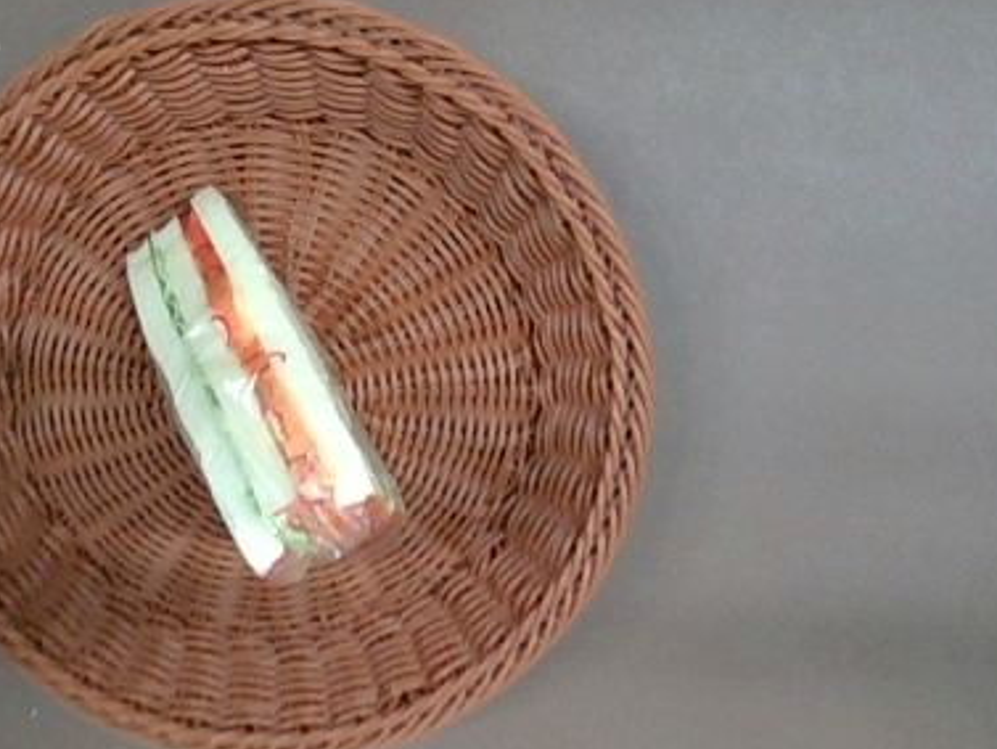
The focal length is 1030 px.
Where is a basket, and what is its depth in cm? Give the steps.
Pixel: (493, 239)
Edges: (112, 724), (420, 30)
Span in pixels = √((420 − 112)² + (724 − 30)²) = 759 px
True span ≈ 28.9 cm
Depth = focal length × true span ÷ span in pixels = 1030 × 28.9 ÷ 759 = 39.2 cm
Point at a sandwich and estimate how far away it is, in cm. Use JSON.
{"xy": [255, 385], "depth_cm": 34.1}
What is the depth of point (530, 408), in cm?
42.9
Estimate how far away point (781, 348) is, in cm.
43.5
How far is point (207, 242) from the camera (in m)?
0.373
